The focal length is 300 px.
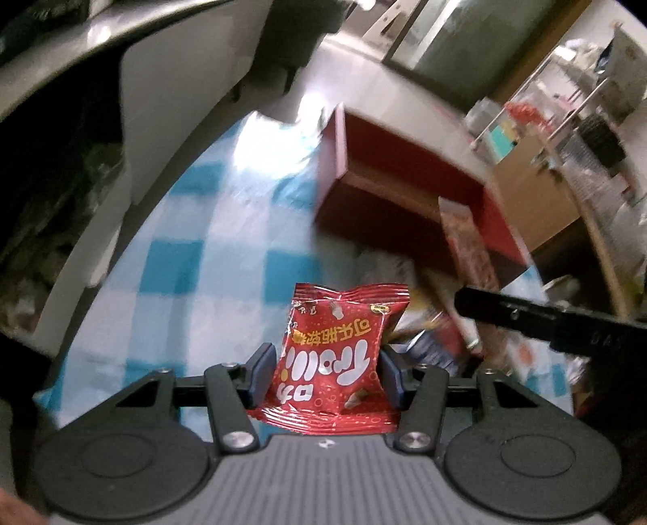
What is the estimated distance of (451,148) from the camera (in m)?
1.212

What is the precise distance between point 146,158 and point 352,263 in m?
0.337

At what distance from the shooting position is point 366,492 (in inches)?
1.73

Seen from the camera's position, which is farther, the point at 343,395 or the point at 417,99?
the point at 417,99

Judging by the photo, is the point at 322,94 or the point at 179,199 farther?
the point at 322,94

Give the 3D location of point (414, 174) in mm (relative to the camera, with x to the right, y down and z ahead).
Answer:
(137, -163, 432)

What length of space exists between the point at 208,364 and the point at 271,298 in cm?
7.5

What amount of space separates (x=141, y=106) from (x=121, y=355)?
11.43 inches

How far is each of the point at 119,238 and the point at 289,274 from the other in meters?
0.287

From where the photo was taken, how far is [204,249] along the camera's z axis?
247 mm

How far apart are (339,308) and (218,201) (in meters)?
0.195

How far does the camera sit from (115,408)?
0.198 ft

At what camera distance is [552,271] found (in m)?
0.722

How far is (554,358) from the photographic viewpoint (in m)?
0.382

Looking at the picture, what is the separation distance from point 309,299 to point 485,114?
1795 millimetres

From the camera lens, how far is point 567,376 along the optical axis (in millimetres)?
379

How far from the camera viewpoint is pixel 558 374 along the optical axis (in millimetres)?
369

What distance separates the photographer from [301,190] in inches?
12.75

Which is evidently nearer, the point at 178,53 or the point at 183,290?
the point at 183,290

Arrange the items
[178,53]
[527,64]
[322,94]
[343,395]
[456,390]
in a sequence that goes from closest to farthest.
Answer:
[456,390] → [343,395] → [178,53] → [322,94] → [527,64]

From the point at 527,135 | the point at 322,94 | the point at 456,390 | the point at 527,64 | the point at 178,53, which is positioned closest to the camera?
the point at 456,390

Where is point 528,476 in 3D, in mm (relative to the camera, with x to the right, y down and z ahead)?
(40, 39, 39)

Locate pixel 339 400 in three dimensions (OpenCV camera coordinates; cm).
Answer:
(0.6, 5.3, 12.4)
